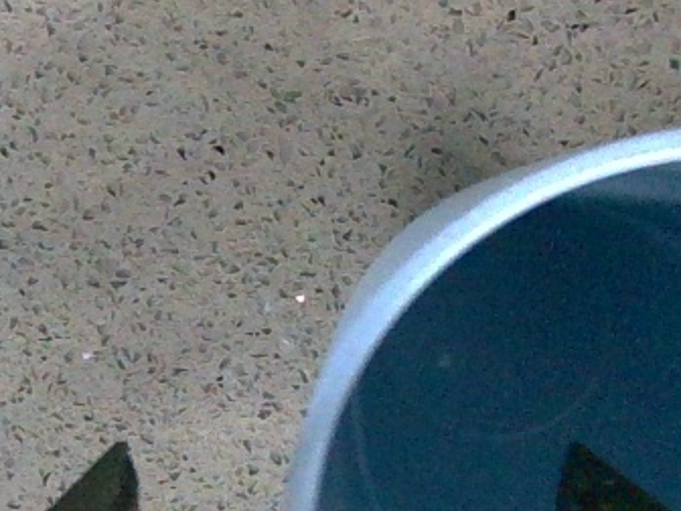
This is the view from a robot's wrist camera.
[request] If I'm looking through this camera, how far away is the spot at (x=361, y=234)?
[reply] roughly 184 millimeters
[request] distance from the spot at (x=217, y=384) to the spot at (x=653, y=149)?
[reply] roughly 129 millimeters
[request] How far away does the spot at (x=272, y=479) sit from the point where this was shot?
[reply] roughly 186 millimeters
